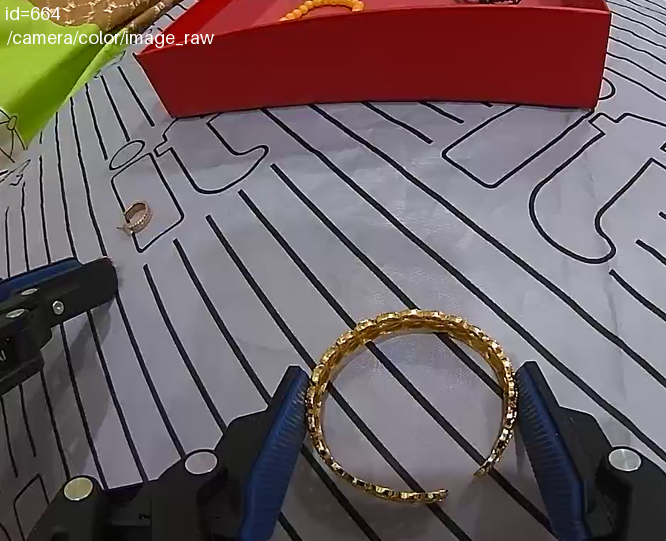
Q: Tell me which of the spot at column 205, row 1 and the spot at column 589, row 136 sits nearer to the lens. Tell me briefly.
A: That would be the spot at column 589, row 136.
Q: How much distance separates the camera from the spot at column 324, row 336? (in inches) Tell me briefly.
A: The spot at column 324, row 336 sits about 5.7in away.
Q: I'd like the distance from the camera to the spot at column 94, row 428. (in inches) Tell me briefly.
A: I'd estimate 5.9in.
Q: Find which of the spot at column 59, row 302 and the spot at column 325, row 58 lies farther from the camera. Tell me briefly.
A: The spot at column 325, row 58 is farther.
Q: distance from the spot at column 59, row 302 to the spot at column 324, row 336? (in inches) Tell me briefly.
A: Estimated: 4.2in.
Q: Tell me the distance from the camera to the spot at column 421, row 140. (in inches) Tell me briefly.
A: It's roughly 7.2in from the lens.
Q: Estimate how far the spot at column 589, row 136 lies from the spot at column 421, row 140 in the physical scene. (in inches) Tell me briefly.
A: Straight line: 2.9in.
